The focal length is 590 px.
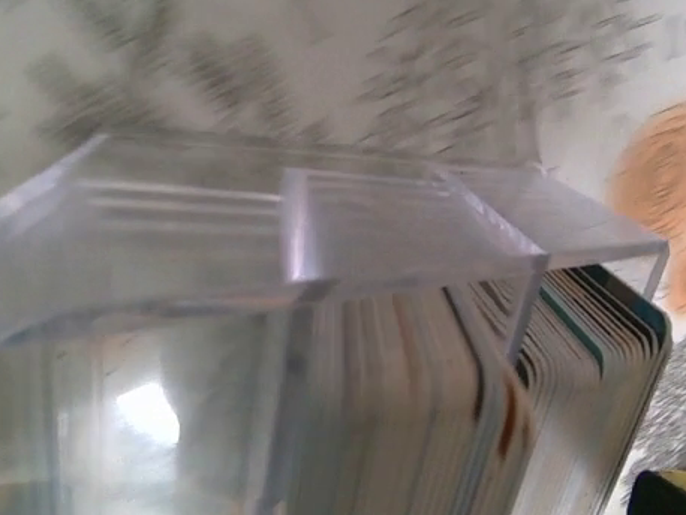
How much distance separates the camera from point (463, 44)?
4.43 inches

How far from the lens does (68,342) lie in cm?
9.7

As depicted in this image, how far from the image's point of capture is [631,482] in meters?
0.21

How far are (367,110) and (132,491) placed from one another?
0.09m

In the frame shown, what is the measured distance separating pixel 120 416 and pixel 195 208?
4.3 cm

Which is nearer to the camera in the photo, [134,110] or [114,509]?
[134,110]

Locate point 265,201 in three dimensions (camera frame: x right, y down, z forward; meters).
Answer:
(-0.013, -0.010, 0.101)

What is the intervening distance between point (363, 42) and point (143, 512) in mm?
103

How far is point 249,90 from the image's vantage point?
0.320 feet

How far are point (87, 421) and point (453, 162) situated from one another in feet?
0.28

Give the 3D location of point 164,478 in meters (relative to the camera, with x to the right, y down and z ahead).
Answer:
(-0.037, 0.045, 0.117)

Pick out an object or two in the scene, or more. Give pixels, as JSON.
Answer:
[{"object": "box", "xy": [192, 243]}]

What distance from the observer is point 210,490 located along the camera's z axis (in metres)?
0.12

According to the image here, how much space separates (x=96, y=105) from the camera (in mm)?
88

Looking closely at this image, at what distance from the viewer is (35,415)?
0.10 meters

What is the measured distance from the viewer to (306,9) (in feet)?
0.32
